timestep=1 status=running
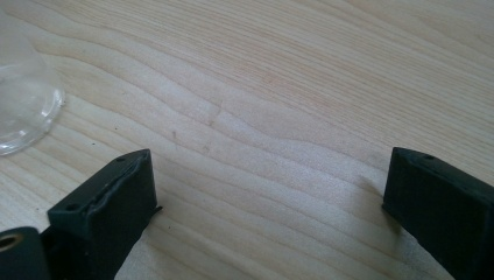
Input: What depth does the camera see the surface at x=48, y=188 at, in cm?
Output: Approximately 10.0 centimetres
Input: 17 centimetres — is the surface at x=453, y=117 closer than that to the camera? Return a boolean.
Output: True
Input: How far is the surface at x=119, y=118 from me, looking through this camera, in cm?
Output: Approximately 11.6 centimetres
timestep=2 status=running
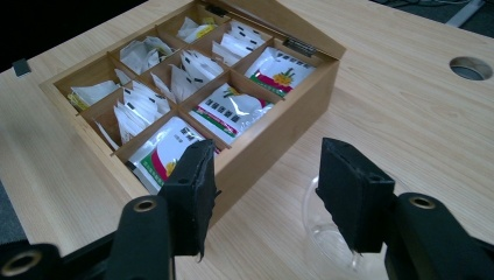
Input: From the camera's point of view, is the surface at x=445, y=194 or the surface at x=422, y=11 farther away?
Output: The surface at x=422, y=11
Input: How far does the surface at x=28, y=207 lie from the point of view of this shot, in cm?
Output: Approximately 27.1 centimetres
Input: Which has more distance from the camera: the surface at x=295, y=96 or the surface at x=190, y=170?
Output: The surface at x=295, y=96
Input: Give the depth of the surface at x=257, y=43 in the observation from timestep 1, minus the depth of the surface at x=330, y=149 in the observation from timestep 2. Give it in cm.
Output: 4.6 centimetres
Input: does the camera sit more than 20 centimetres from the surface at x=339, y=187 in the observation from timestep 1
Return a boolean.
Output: False
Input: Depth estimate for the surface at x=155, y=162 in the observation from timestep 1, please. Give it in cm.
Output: Approximately 10.6 centimetres
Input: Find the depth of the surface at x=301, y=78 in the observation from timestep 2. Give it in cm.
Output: Approximately 24.9 centimetres
